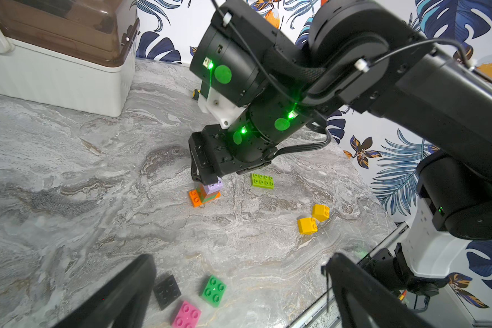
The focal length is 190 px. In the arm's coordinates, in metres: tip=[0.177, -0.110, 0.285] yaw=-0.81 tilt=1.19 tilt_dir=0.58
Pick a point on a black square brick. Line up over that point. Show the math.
Black square brick: at (167, 291)
Where the gripper would land: (170, 301)
Offset right in the image ≈ -0.007 m
Offset up in the image ≈ 0.010 m
Image right, in the arm's axes = (cos(yaw), sin(yaw)) = (cos(-0.81), sin(-0.81)) = (0.689, -0.724)
Image up, in the arm's axes = (-sin(yaw), cos(yaw)) = (0.724, 0.689)
Move = offset right × image right + offset up × image up = -0.007 × (0.689, -0.724) + 0.010 × (0.724, 0.689) = (0.002, 0.012) m
New position = tip + move = (0.177, -0.110) + (0.002, 0.012) = (0.179, -0.098) m
Length of the move = √(0.002² + 0.012²) = 0.012 m
Lined up before moving (within 0.02 m)? 0.012 < 0.02, so yes
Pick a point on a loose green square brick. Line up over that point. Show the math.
Loose green square brick: at (214, 290)
Where the gripper would land: (170, 301)
Offset right in the image ≈ 0.066 m
Offset up in the image ≈ 0.014 m
Image right, in the arm's axes = (cos(yaw), sin(yaw)) = (cos(-0.81), sin(-0.81)) = (0.689, -0.724)
Image up, in the arm's axes = (-sin(yaw), cos(yaw)) = (0.724, 0.689)
Move = offset right × image right + offset up × image up = 0.066 × (0.689, -0.724) + 0.014 × (0.724, 0.689) = (0.056, -0.038) m
New position = tip + move = (0.177, -0.110) + (0.056, -0.038) = (0.233, -0.148) m
Length of the move = √(0.056² + (-0.038)²) = 0.068 m
Lined up before moving (within 0.02 m)? 0.068 ≥ 0.02, so no
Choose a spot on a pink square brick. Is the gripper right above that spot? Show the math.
Pink square brick: at (186, 318)
Where the gripper would land: (170, 301)
Offset right in the image ≈ 0.027 m
Offset up in the image ≈ -0.019 m
Image right, in the arm's axes = (cos(yaw), sin(yaw)) = (cos(-0.81), sin(-0.81)) = (0.689, -0.724)
Image up, in the arm's axes = (-sin(yaw), cos(yaw)) = (0.724, 0.689)
Move = offset right × image right + offset up × image up = 0.027 × (0.689, -0.724) + (-0.019) × (0.724, 0.689) = (0.005, -0.033) m
New position = tip + move = (0.177, -0.110) + (0.005, -0.033) = (0.182, -0.143) m
Length of the move = √(0.005² + (-0.033)²) = 0.033 m
Lined up (within 0.02 m)? 0.033 ≥ 0.02, so no
